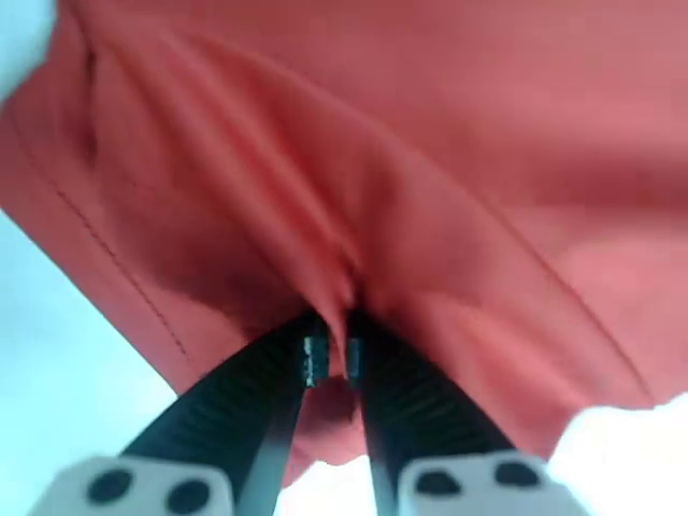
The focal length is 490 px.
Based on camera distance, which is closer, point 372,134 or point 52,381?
point 372,134

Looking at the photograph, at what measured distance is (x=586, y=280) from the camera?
125mm

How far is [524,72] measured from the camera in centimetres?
10.5

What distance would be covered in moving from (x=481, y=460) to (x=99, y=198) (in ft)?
0.323

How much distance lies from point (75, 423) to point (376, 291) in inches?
3.82

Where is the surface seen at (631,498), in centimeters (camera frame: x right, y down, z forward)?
(9.1, 7.7, 15.0)

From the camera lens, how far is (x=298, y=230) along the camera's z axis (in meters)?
0.120

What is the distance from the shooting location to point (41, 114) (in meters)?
0.107

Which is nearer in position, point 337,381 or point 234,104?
point 234,104

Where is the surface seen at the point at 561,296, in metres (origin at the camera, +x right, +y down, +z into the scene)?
(0.057, 0.012, 0.126)

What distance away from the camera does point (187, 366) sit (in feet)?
0.435

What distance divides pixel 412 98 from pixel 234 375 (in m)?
0.071

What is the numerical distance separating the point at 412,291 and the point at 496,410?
0.147 feet

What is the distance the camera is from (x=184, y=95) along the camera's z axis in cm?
10.7

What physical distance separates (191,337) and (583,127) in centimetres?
10.8

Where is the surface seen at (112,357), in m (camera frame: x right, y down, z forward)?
(-0.061, 0.029, 0.133)

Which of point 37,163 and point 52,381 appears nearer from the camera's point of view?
point 37,163

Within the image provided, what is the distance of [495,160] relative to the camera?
11.3 centimetres

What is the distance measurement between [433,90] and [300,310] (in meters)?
0.064

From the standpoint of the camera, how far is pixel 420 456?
82mm

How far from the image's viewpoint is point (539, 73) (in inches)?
4.12
